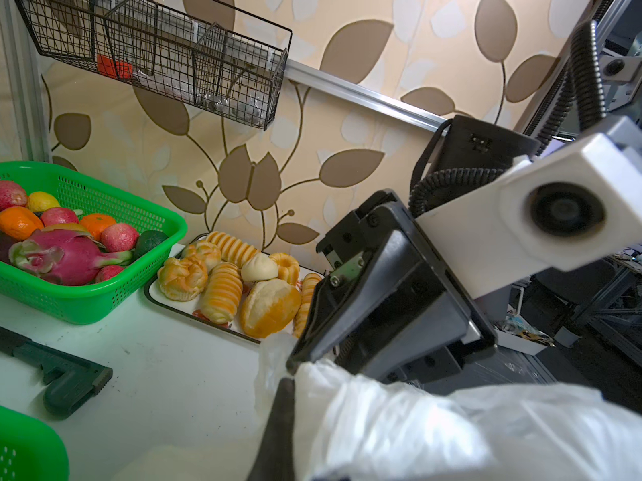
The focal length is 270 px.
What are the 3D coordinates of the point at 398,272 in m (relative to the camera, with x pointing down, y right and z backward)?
(0.014, 0.036, -0.131)

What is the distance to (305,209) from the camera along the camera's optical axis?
672 millimetres

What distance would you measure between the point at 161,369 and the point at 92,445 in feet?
0.335

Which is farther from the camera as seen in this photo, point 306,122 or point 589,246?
point 306,122

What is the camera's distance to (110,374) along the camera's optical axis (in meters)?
0.330

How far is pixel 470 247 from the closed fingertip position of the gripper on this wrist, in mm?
109

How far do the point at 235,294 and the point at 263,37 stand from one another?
455mm

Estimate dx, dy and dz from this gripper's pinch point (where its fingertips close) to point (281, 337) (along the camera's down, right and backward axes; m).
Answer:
(-0.001, -0.014, -0.052)

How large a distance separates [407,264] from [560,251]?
0.179ft

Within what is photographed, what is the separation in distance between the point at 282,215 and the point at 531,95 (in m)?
0.580

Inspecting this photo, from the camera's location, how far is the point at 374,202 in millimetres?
163

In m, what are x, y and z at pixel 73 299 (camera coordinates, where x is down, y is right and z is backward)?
(0.070, -0.316, -0.316)

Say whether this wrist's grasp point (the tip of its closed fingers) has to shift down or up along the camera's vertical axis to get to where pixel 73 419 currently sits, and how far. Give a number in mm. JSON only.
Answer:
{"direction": "down", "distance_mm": 144}

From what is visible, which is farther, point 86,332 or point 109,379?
point 86,332

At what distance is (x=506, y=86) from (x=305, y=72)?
409 mm

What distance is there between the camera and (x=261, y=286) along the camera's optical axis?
19.91 inches

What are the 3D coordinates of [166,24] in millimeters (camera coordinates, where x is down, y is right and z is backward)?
(-363, -278, -458)

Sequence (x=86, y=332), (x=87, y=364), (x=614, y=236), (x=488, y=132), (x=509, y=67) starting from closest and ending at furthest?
1. (x=614, y=236)
2. (x=488, y=132)
3. (x=87, y=364)
4. (x=86, y=332)
5. (x=509, y=67)

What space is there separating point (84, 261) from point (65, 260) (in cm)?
2.6

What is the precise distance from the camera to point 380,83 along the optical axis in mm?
553

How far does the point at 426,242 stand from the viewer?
0.500 ft

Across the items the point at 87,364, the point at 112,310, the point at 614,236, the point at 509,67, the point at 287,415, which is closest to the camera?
the point at 287,415

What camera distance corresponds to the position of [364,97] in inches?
21.40

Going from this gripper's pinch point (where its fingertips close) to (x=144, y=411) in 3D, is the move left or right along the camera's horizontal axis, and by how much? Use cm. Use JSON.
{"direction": "left", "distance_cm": 21.6}

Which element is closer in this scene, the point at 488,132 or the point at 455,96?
the point at 488,132

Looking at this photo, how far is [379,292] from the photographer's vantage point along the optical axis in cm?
12.4

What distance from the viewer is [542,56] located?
1.831 feet
